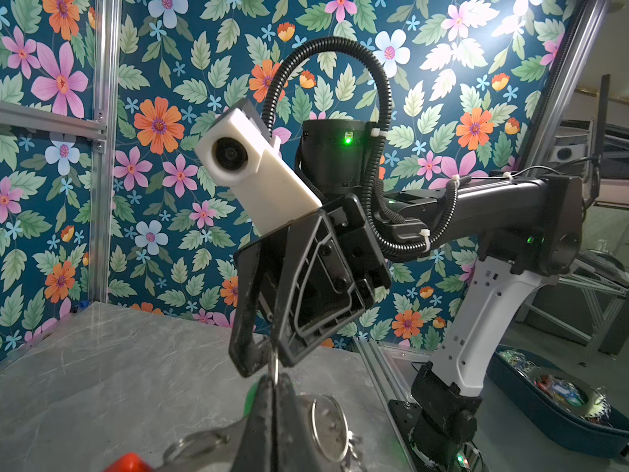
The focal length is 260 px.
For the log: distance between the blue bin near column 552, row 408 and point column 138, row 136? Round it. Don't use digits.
Forty-three inches
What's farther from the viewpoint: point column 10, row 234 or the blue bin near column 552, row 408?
The blue bin near column 552, row 408
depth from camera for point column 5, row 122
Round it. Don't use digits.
Thirteen inches
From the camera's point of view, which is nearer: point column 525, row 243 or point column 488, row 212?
Point column 488, row 212
